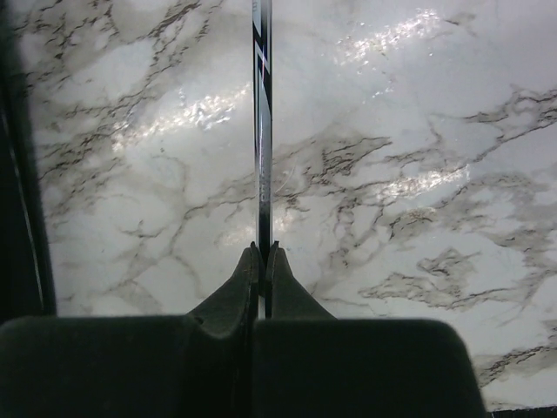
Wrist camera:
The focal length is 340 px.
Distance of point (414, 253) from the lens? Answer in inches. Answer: ~8.3in
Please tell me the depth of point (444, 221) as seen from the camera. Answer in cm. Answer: ~20.2cm
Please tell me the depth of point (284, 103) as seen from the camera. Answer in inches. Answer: ~7.6in
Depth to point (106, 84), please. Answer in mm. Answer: ~204mm
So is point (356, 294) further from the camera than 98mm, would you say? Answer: Yes
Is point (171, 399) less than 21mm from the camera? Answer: No
